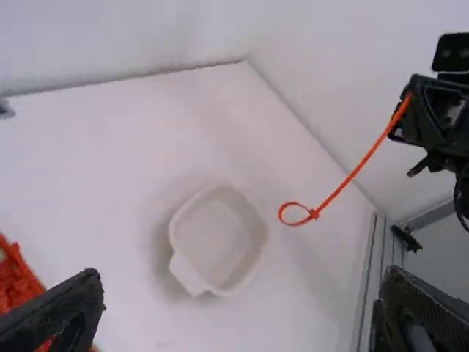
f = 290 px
### From this photo, how wide is the shallow white dish @ column 218, row 234?
[A] 3.1 inches [B] 5.8 inches
B

### How far is the shallow white dish @ column 218, row 234 from me, looking through this camera?
[A] 18.9 inches [B] 53.7 inches [C] 26.8 inches [D] 37.9 inches
A

